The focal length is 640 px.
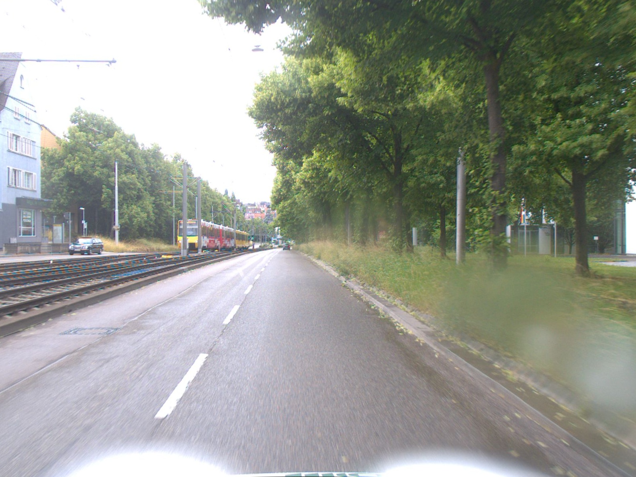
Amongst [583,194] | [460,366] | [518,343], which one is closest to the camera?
[518,343]

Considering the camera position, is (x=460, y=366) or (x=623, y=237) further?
(x=623, y=237)

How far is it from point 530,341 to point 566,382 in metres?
1.30

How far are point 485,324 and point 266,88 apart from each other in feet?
46.9

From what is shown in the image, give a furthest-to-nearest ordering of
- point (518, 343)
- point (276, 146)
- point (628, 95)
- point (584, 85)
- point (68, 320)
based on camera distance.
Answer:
point (276, 146)
point (584, 85)
point (628, 95)
point (68, 320)
point (518, 343)

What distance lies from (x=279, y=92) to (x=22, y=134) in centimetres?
4853

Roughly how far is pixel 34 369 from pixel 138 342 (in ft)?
7.05

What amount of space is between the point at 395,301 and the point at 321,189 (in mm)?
34522

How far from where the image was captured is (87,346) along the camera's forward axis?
8836 millimetres

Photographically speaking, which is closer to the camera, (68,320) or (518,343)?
(518,343)

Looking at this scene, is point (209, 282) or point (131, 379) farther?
point (209, 282)

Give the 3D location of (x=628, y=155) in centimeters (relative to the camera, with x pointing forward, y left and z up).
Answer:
(1972, -942, 242)

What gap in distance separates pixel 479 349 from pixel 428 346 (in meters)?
1.15

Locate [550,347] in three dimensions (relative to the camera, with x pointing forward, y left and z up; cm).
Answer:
(672, -241, -108)

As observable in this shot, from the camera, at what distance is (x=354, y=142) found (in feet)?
68.6

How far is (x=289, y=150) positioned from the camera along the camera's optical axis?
23716 mm

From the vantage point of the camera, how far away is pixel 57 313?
11.5 metres

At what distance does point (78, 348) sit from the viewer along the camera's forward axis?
28.5 feet

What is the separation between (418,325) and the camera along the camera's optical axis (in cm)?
1075

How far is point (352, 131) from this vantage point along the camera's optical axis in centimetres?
2109

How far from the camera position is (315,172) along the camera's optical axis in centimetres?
4018

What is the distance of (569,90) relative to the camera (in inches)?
776

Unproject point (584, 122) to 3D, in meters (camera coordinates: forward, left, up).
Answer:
(22.22, -9.13, 3.79)
